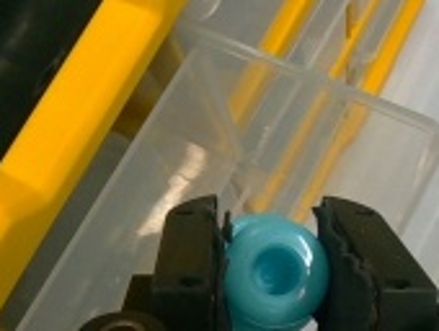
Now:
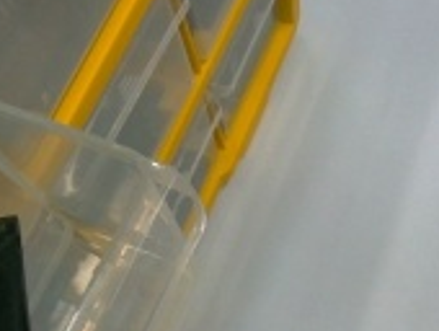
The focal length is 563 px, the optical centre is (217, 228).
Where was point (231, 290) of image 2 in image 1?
hidden
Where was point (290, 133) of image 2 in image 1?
[414, 101]
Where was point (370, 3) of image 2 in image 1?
out of view
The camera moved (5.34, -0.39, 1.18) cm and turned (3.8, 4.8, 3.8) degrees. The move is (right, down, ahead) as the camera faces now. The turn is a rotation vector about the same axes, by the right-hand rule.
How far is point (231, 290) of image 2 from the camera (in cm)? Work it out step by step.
Same point in image 1: hidden, so can't triangulate
Depth ≈ 40.9 cm
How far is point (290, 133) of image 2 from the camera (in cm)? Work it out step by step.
Same point in image 1: (414, 101)
Lens distortion: small
Without the rotation = (414, 101) rotated by (-3.8, -4.8, -3.8) degrees = (353, 132)
Shift in x = 353 - 290 = 63 px
Pixels from centre = 353 - 217 = 136 px
Depth = (focal length · move right - pixels from centre · move ahead) / shift = (563 · 5.34 - 136 · 1.18) / 63 = (3006.42 - 160.48) / 63 = 2845.94 / 63 = 45.2 cm
